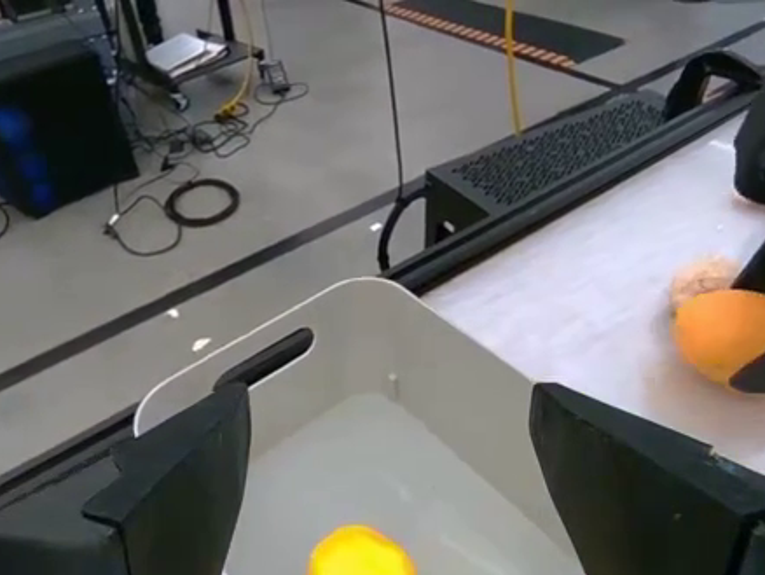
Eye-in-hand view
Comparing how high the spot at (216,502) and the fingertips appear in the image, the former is lower.
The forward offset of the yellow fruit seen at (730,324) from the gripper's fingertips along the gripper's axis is 18 centimeters.
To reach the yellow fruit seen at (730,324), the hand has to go right.
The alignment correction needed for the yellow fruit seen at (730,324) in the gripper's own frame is 20 centimeters right and 5 centimeters down.
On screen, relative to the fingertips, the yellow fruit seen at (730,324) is higher.
